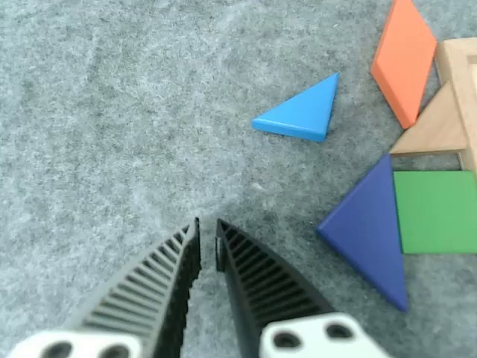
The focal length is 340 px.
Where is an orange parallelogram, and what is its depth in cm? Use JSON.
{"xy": [405, 56], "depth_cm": 16.1}
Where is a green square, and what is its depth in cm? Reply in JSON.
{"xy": [436, 211], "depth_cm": 14.6}
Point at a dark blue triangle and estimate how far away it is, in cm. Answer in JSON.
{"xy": [370, 227], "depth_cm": 14.3}
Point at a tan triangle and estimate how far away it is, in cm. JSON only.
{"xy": [436, 130], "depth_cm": 15.0}
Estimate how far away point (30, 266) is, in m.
0.154
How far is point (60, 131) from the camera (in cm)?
16.4
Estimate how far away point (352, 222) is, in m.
0.143
